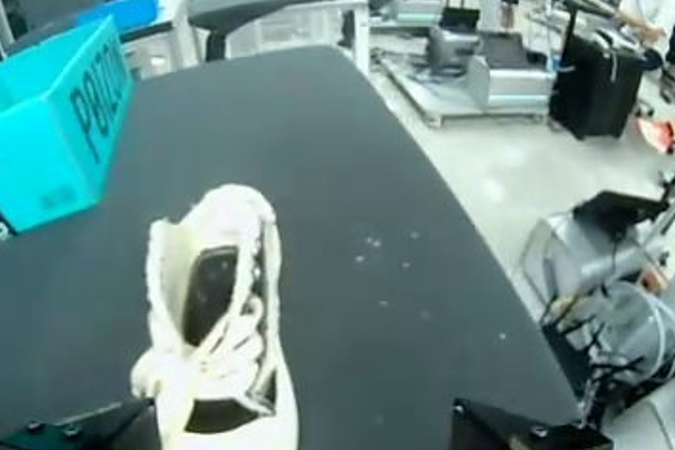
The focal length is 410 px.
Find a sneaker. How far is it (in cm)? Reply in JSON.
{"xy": [218, 351], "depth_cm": 21.2}
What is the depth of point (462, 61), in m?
1.974
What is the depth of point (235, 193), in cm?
34.5
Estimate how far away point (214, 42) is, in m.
1.196
